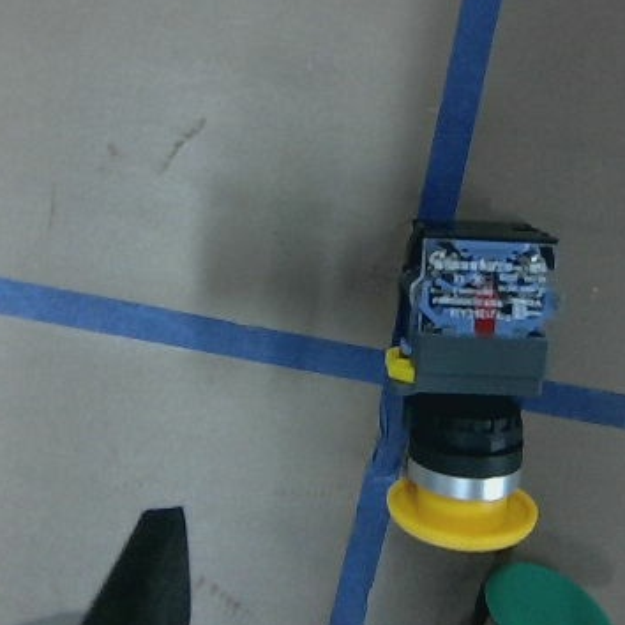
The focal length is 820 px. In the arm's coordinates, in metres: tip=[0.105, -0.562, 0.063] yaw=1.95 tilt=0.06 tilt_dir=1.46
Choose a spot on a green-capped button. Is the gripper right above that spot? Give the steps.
Green-capped button: at (541, 613)
Where the gripper would land: (407, 432)
Gap right in the image ≈ 0.036 m
Gap up in the image ≈ -0.054 m
Image right, in the arm's axes = (cos(yaw), sin(yaw)) = (cos(1.95), sin(1.95)) = (-0.370, 0.929)
Image up, in the arm's axes = (-sin(yaw), cos(yaw)) = (-0.929, -0.370)
Move = gap right × image right + gap up × image up = 0.036 × (-0.370, 0.929) + (-0.054) × (-0.929, -0.370) = (0.037, 0.053) m
Target = tip + move = (0.105, -0.562) + (0.037, 0.053) = (0.142, -0.509) m
Distance to move = √(0.037² + 0.053²) = 0.065 m
Lined up (within 0.02 m)? 0.065 ≥ 0.02, so no
